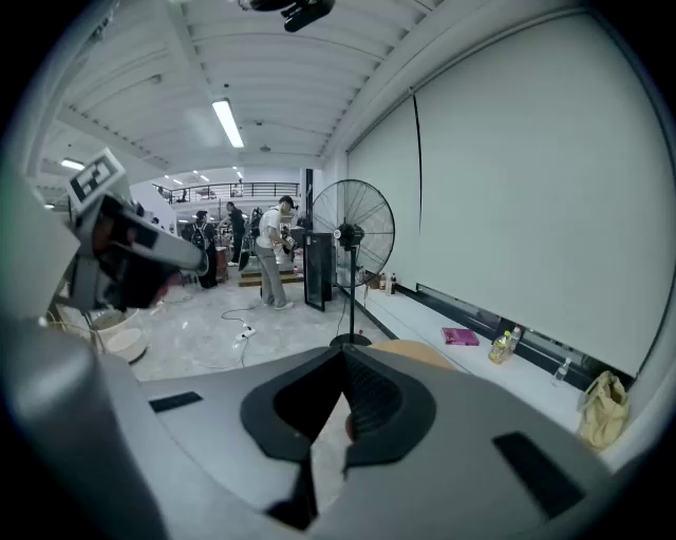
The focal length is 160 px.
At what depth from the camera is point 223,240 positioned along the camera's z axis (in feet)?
11.475

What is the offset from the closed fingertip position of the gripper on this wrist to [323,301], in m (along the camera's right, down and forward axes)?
(-0.235, 0.386, 2.039)

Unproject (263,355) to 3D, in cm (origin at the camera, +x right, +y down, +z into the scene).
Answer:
(-72.9, 81.6, 130.7)

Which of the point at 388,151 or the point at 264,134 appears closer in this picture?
the point at 388,151

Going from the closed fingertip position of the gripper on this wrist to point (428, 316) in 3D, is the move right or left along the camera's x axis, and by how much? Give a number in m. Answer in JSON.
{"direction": "right", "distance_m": 0.752}

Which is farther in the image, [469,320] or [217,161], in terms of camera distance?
[217,161]

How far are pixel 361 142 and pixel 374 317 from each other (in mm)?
2573

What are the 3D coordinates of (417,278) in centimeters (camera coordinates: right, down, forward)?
(71.7, 9.5, 142.8)

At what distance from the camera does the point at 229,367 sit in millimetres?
1107

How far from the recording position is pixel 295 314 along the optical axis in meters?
2.058

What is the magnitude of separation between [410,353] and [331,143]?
3456 mm

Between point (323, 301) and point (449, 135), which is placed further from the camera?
point (323, 301)

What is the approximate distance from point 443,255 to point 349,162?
7.932ft

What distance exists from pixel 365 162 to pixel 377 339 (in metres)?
2.334

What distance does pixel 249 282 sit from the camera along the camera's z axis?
3031mm

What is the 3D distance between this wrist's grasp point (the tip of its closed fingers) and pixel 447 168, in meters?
1.456

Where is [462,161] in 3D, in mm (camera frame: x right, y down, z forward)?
(859, -765, 857)

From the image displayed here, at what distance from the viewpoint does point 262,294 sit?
223.2 centimetres

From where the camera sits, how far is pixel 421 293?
1.553m

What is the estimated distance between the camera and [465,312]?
3.775 feet

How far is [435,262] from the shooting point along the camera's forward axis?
3.986 ft

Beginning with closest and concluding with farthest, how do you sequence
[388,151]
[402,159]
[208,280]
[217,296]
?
1. [402,159]
2. [388,151]
3. [217,296]
4. [208,280]

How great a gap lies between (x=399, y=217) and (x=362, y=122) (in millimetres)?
1486

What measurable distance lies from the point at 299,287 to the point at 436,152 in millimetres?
2875

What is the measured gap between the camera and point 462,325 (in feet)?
3.525

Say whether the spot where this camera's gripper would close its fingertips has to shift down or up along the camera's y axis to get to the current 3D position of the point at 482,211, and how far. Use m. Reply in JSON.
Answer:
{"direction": "up", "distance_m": 0.425}

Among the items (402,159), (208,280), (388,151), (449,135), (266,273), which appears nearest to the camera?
(449,135)
